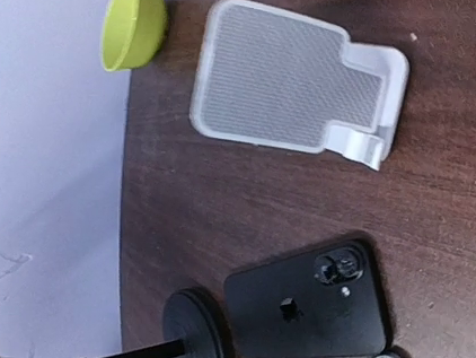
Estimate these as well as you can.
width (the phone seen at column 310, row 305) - 0.073 m
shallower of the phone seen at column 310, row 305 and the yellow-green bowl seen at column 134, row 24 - the phone
